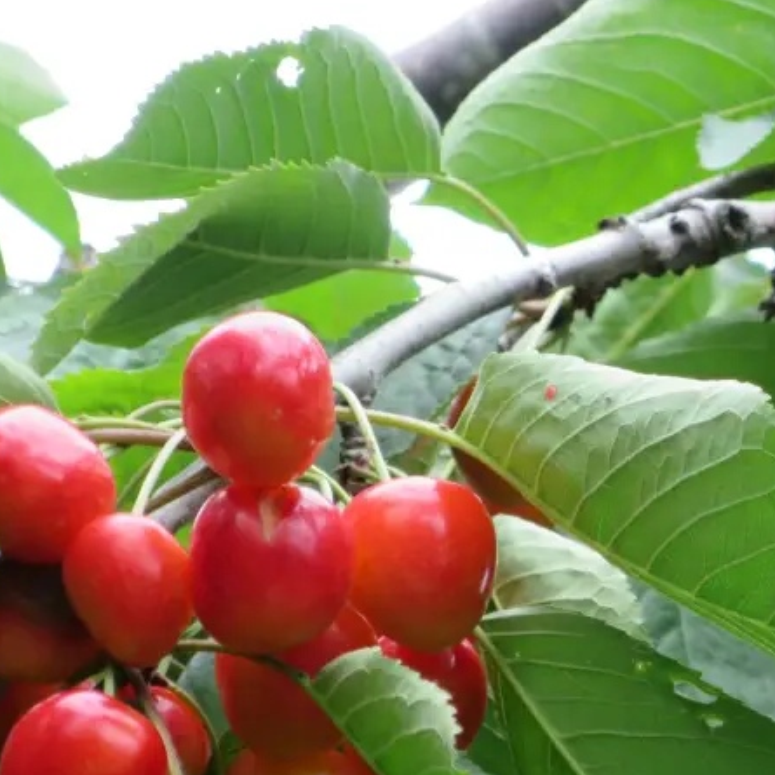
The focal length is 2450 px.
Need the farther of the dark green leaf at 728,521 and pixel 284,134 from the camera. pixel 284,134
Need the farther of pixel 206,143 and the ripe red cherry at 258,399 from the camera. pixel 206,143
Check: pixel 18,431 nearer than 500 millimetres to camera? yes
